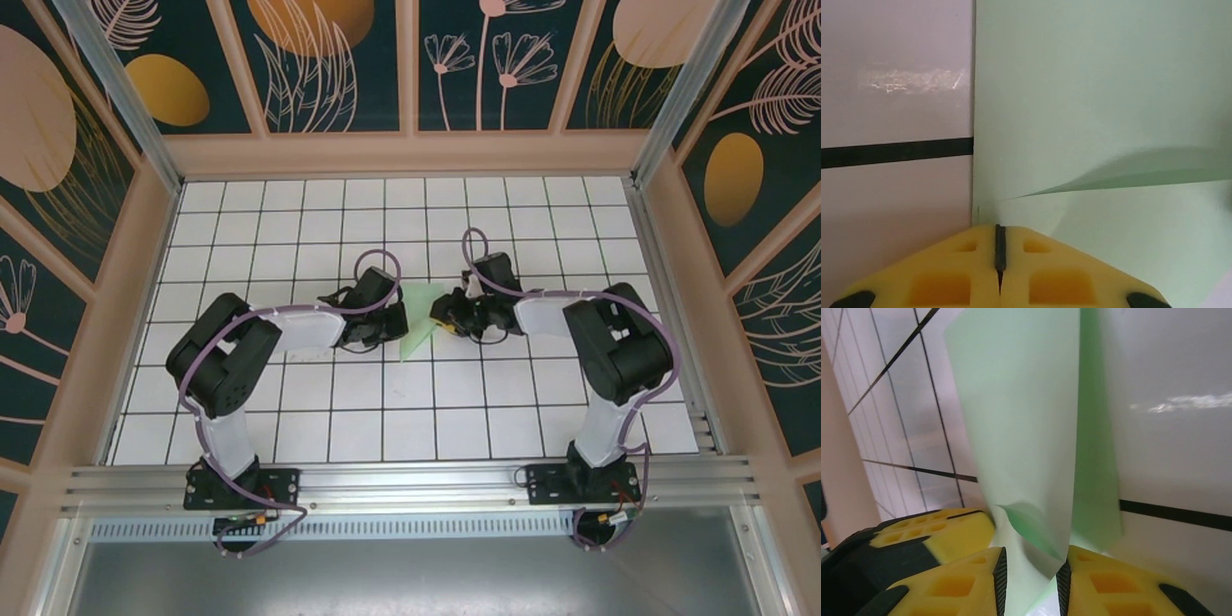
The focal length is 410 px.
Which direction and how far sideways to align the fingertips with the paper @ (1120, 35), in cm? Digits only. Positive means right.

+3.2

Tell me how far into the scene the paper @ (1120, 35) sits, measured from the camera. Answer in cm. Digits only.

10.9

